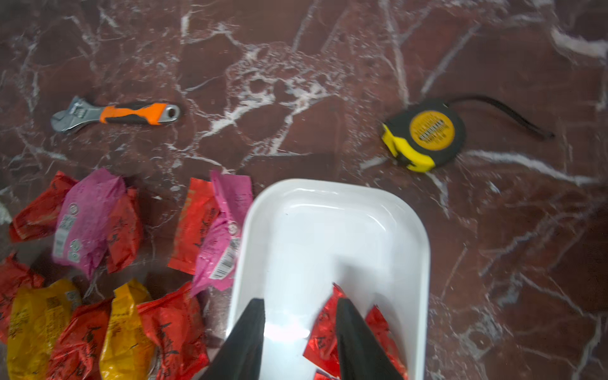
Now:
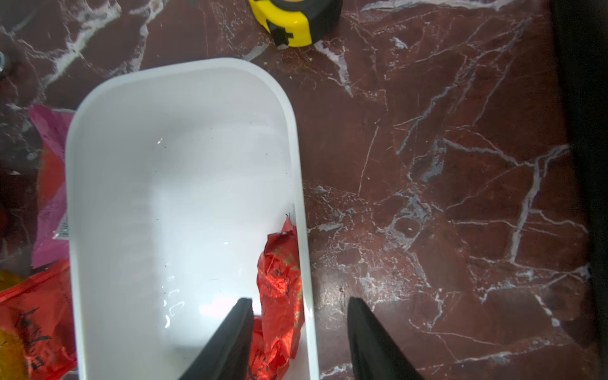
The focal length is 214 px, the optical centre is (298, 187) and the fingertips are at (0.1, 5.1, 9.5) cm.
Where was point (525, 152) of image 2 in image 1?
[590, 305]
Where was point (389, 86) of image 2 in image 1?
[481, 219]
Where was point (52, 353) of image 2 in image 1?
[177, 366]
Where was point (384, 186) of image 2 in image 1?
[465, 299]
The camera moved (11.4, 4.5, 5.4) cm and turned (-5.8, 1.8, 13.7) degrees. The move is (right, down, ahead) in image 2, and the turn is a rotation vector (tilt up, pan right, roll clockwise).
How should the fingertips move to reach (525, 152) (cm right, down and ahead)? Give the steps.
In image 1: (590, 305)
Lens distortion: small, but non-square pixels can throw off triangulation
Depth ≈ 17.8 cm
Right of the camera ≈ 18.9 cm
Down from the camera ≈ -2.7 cm
From the fingertips = (right, down, depth) − fingertips = (18.9, -2.7, 17.8) − (0.1, 5.1, 9.5) = (18.8, -7.8, 8.3) cm
Between the fingers? no
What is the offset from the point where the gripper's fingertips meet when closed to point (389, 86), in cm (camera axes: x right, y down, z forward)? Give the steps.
In image 1: (481, 219)
Lens distortion: small
With the camera's turn undone = (481, 219) rotated by (5.8, -1.8, -13.7) degrees = (470, 155)
Disparity in x = 470 − 389 = 81 px
Pixels from centre = 470 − 298 = 172 px
Depth = (focal length × move right − pixels from centre × move ahead) ÷ disparity = (214 × 11.4 − 172 × 5.4) ÷ 81 = (2439.6 − 928.8) ÷ 81 = 1510.8 ÷ 81 = 18.7 cm
Right of the camera ≈ 8.0 cm
Down from the camera ≈ -8.1 cm
From the fingertips = (right, down, depth) − fingertips = (8.0, -8.1, 18.7) − (0.1, 5.1, 9.5) = (7.9, -13.2, 9.2) cm
Between the fingers? no
